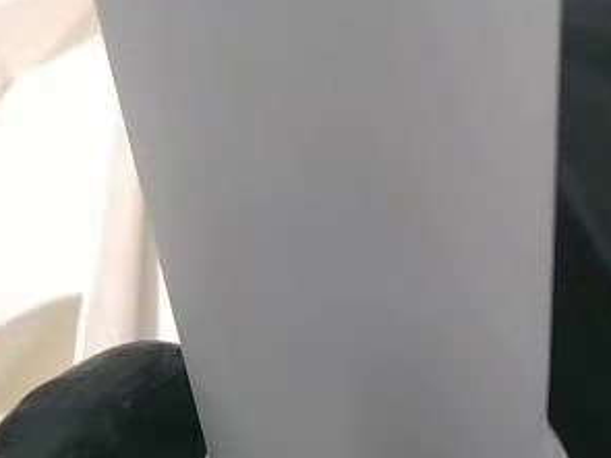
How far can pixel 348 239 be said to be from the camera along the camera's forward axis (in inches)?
2.51

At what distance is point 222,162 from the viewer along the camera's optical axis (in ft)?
0.214

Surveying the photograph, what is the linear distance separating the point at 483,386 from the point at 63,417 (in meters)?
0.037

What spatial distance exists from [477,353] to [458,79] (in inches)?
0.92

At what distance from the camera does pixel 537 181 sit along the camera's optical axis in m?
0.068

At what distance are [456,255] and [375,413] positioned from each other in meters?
0.015

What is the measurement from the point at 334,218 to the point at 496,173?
1.3 cm

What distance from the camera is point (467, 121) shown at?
6.1cm

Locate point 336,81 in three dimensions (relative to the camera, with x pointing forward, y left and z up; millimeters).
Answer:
(59, -2, 10)

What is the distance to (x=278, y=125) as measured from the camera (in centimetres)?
6.1

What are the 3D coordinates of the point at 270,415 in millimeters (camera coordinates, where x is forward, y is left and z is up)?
(74, 3, -16)

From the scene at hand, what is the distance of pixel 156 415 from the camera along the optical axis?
0.265 ft

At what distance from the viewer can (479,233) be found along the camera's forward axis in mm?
65

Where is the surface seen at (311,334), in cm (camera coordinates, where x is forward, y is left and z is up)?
(6.8, -0.1, -0.9)

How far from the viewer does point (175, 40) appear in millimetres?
63

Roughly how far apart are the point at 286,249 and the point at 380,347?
0.43 inches

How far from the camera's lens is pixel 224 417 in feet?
0.257
